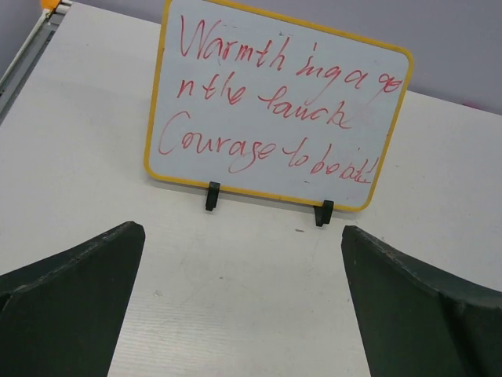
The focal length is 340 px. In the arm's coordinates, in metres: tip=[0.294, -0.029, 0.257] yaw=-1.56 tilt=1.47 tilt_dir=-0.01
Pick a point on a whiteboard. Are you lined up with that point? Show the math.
Whiteboard: at (278, 89)
Going straight down, the gripper lands at: (183, 335)
Gap right in the picture: about 0.066 m
Gap up in the picture: about 0.252 m
Picture right, in the arm's axes = (cos(yaw), sin(yaw)) = (cos(-1.56), sin(-1.56)) = (0.011, -1.000)
Picture up, in the arm's axes = (-sin(yaw), cos(yaw)) = (1.000, 0.011)
Move = gap right * picture right + gap up * picture up = 0.066 * (0.011, -1.000) + 0.252 * (1.000, 0.011) = (0.253, -0.063) m
Target = tip + move = (0.294, -0.029) + (0.253, -0.063) = (0.547, -0.092) m
Length of the move = sqrt(0.253^2 + (-0.063)^2) = 0.261 m
Lined up (within 0.02 m)? 0.261 >= 0.02, so no
